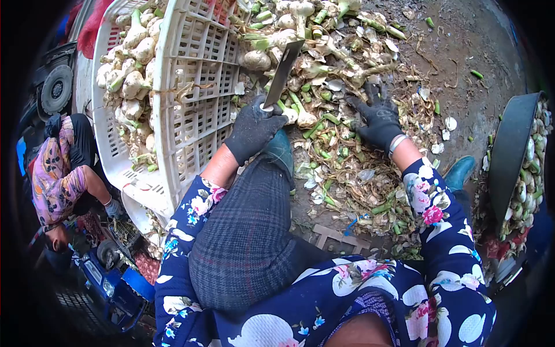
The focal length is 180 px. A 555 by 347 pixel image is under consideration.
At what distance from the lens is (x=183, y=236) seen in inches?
8.94

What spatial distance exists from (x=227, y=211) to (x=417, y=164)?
1.071 feet

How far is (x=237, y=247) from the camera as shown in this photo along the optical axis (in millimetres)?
178

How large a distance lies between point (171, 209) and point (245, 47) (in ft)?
1.267

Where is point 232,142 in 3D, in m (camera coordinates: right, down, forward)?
(-0.091, -0.052, 0.273)

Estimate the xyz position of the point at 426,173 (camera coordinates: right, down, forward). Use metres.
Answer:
(0.242, -0.002, 0.247)

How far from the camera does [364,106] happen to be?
13.52 inches

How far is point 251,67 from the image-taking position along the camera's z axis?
349 millimetres

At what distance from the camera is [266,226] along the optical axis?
8.59 inches

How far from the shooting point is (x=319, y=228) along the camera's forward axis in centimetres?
60.5

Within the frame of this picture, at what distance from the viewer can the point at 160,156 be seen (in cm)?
22.3

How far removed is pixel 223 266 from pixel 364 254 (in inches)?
27.24

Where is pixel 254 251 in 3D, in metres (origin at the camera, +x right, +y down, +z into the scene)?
(-0.039, 0.086, 0.184)

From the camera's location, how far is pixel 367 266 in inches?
8.37

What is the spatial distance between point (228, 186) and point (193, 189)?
2.49 inches

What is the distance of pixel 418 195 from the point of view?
25.5cm

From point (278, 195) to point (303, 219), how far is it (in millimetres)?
346

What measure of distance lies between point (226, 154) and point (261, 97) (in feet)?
0.370
